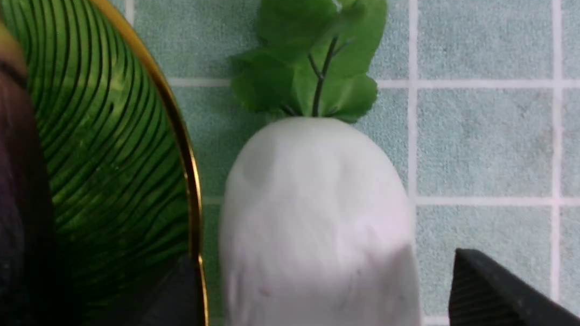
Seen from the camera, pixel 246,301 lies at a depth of 4.4 inches.
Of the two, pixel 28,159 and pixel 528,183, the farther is pixel 528,183.
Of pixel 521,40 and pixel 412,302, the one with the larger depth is pixel 521,40.
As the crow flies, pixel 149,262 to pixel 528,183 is 4.8 inches.
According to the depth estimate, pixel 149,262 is 5.8 inches from the camera.
